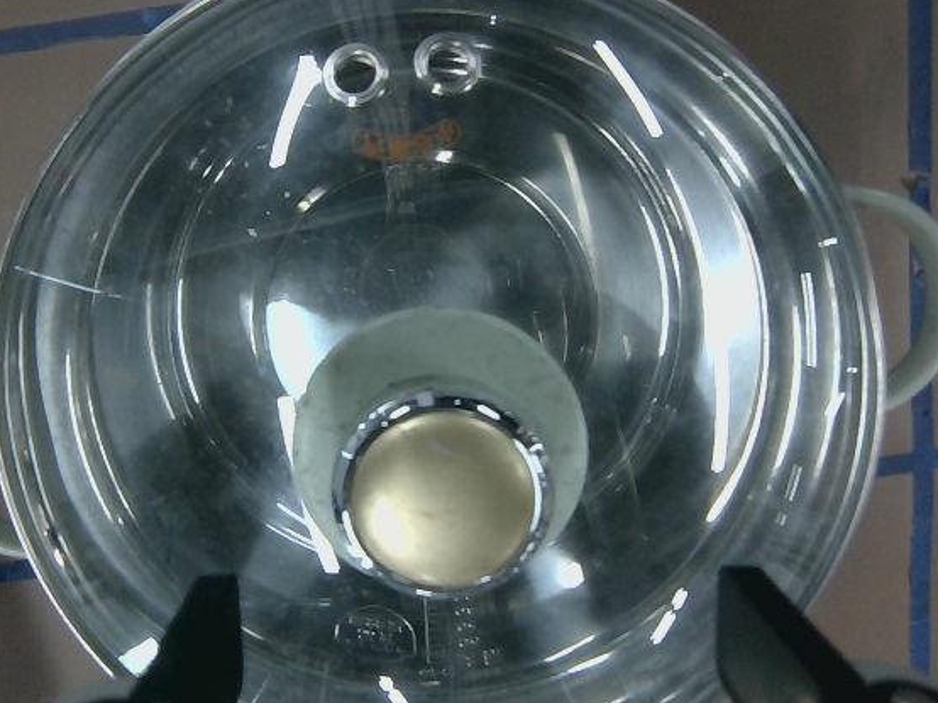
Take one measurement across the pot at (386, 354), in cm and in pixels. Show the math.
Physical size: about 23.7 cm
Opposite edges: (52, 156), (829, 571)
Apparent size = sqrt((829 - 52)^2 + (571 - 156)^2) = 881 px
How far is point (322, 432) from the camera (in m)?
0.17
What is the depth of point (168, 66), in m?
0.20
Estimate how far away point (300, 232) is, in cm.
28.7
